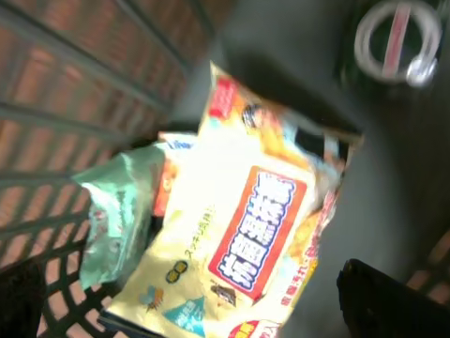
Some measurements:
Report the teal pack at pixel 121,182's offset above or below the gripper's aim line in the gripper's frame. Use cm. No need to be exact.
down 3 cm
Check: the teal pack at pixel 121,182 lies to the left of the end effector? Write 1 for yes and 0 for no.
1
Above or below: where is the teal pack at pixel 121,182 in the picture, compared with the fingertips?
above
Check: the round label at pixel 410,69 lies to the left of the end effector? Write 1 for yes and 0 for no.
0
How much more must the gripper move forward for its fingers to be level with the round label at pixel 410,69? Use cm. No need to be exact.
15 cm
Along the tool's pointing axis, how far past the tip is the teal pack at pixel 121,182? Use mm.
117 mm
